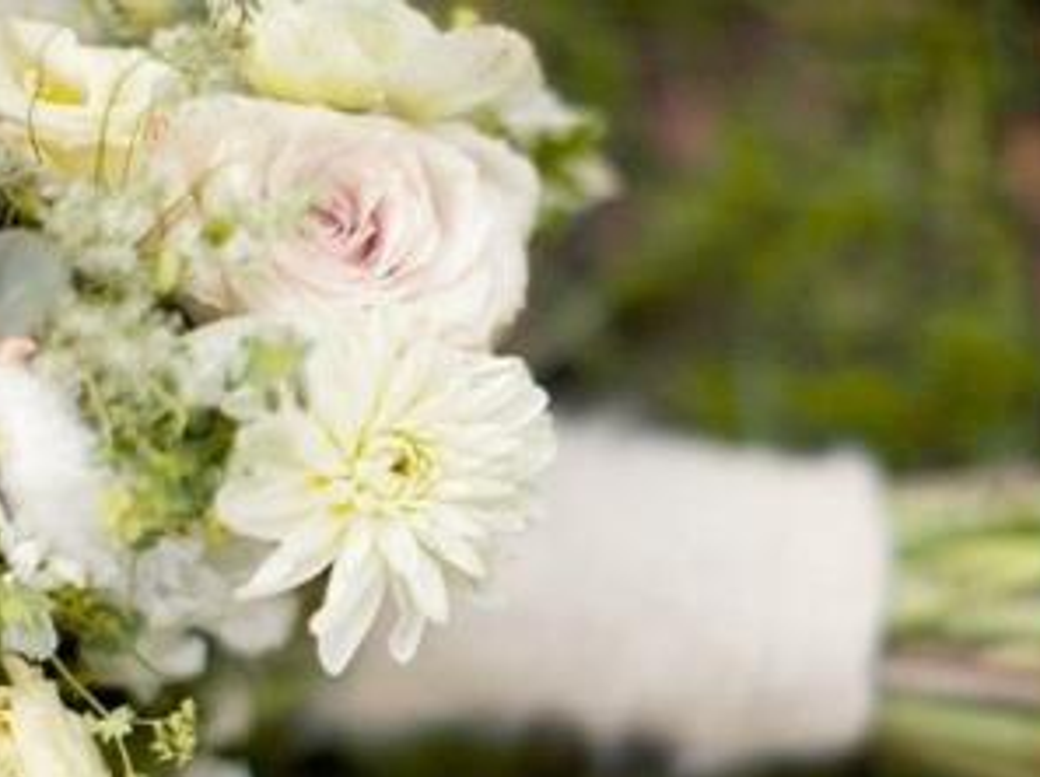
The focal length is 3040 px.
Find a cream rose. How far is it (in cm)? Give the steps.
Pixel: (351, 215)
Edge pixels: (159, 173), (527, 250)
Span in the image = √((527 − 159)² + (250 − 173)²) = 376 px
True span ≈ 7.2 cm
Distance from the camera = focal length × true span ÷ span in the image = 3040 × 7.2 ÷ 376 = 58.2 cm
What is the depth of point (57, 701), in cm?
56.1
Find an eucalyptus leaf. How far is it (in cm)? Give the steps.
Pixel: (19, 281)
Edge pixels: (12, 232), (26, 334)
Span in the image = √((26 − 12)² + (334 − 232)²) = 103 px
True span ≈ 1.9 cm
Distance from the camera = focal length × true span ÷ span in the image = 3040 × 1.9 ÷ 103 = 56.1 cm
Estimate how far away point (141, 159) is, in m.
0.572
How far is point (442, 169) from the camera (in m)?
0.592
